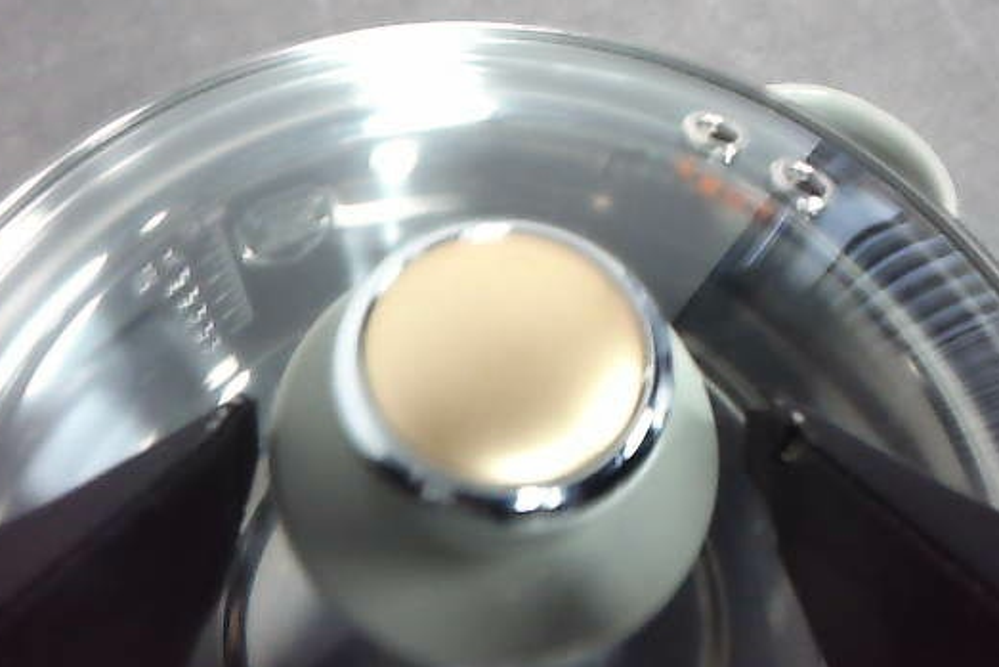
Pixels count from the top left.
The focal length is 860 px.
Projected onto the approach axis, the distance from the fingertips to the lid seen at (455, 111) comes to 107 mm.
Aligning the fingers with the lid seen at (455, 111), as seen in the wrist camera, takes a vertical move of 26 mm up.
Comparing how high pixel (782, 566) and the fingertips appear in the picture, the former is lower.
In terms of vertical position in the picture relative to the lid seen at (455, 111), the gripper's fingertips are further down.
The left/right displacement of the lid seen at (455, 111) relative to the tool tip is 13 mm to the left.
